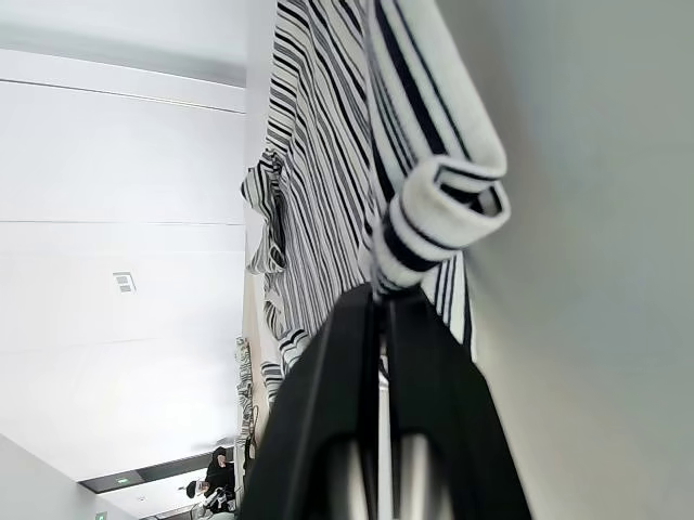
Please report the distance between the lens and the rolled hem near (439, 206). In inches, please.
2.5 inches

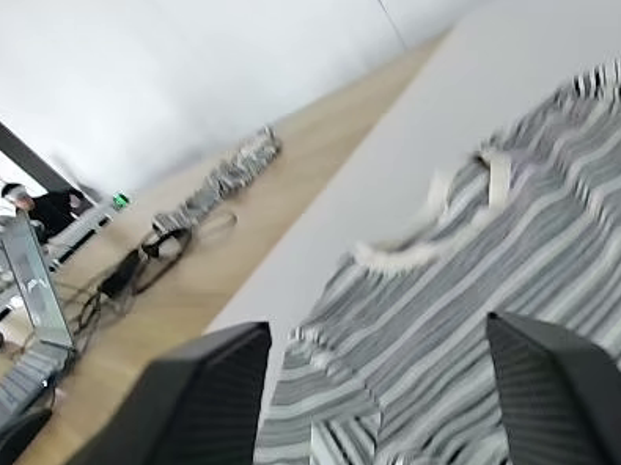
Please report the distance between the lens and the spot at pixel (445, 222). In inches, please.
15.9 inches

